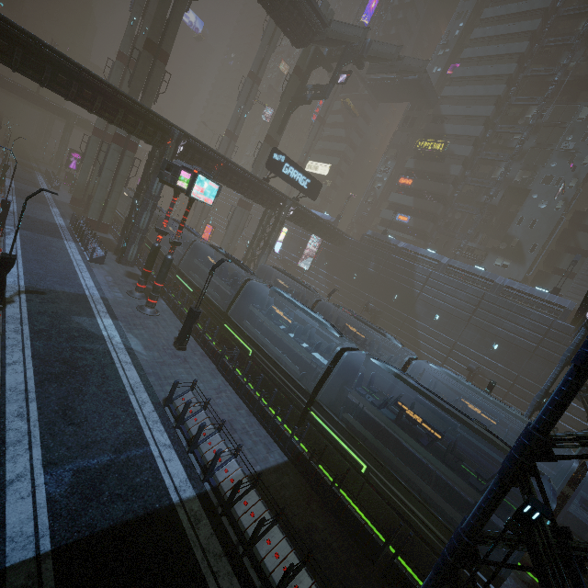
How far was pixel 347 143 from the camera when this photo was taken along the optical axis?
62969mm

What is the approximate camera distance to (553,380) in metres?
16.3

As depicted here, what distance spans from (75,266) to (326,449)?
20.5 metres

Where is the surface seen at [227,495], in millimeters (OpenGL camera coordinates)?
(-2055, -6222, -9070)

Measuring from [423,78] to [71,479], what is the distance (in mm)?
58577

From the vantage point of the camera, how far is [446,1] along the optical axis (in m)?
59.3

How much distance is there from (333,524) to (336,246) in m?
37.7

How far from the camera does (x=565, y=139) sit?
38750 mm

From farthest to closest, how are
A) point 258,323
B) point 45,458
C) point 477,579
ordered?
1. point 258,323
2. point 477,579
3. point 45,458

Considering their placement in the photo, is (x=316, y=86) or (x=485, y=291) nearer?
(x=485, y=291)

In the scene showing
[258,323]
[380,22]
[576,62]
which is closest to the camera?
[258,323]

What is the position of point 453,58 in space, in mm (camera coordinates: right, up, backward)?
(27397, 40504, -50531)

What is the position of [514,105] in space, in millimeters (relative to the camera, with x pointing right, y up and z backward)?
(31411, 26952, -41969)

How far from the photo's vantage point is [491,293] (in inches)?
1209

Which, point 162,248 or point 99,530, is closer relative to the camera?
point 99,530

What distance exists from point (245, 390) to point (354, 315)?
10432mm

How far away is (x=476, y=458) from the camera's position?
16828mm

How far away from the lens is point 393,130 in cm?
6875

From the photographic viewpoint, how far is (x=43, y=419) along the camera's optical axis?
29.7ft

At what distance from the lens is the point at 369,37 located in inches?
2454

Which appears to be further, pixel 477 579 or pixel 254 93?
pixel 254 93

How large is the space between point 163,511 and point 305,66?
154 feet

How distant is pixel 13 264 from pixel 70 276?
6968 millimetres
